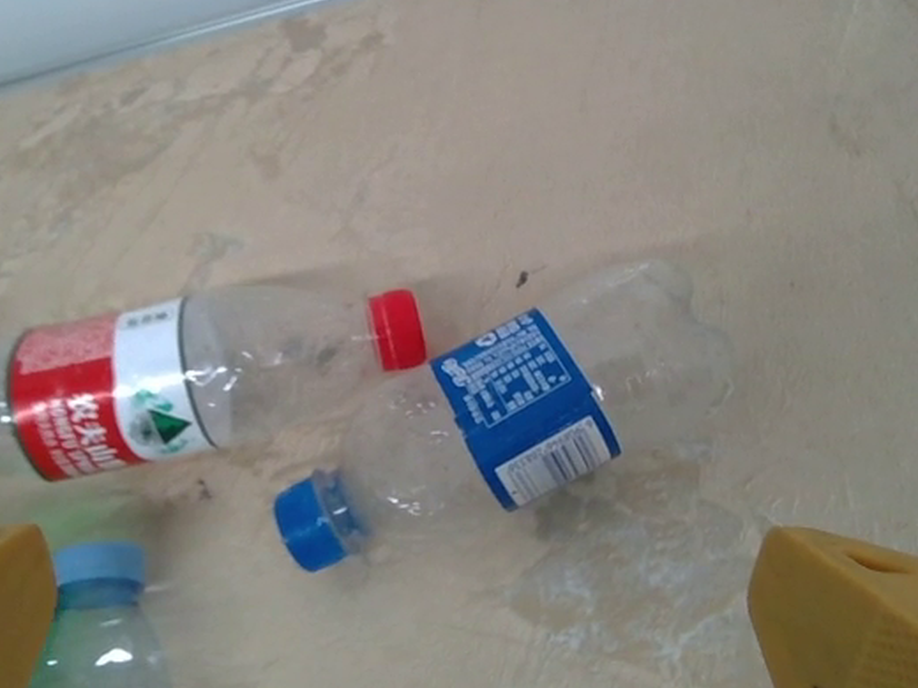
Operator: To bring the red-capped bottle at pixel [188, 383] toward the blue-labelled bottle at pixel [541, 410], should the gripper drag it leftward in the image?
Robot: no
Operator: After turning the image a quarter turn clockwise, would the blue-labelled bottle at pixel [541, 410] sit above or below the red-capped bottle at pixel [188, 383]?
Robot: below
